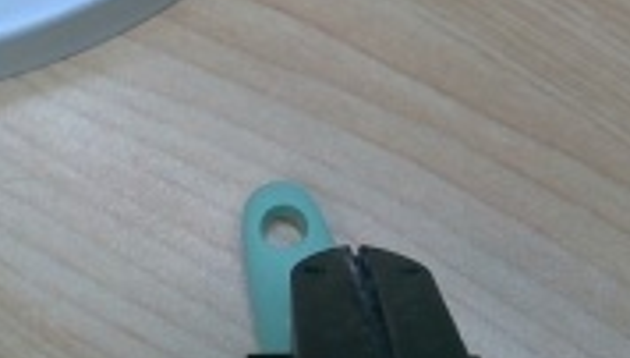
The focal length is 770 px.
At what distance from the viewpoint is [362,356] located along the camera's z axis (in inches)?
3.18

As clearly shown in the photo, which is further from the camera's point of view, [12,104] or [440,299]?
[12,104]

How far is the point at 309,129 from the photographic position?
14.3 centimetres

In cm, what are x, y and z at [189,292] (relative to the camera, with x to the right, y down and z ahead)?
(-2.2, 2.0, 13.2)

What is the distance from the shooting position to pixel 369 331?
0.086 metres

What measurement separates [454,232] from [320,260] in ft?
0.138

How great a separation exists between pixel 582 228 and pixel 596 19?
4.2cm

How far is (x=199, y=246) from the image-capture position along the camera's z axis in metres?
0.135

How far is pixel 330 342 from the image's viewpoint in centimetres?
8.3

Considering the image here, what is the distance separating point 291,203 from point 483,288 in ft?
0.119

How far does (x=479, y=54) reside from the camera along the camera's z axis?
14.9 cm

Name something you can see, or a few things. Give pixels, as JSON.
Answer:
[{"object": "thin teal handle", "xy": [274, 253]}]

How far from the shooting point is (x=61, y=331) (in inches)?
5.07

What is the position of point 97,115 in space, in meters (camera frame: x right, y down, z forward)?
(-0.040, -0.012, 0.143)

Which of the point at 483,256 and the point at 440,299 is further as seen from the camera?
the point at 483,256

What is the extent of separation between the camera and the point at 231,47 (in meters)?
0.148

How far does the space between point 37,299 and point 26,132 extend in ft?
0.103
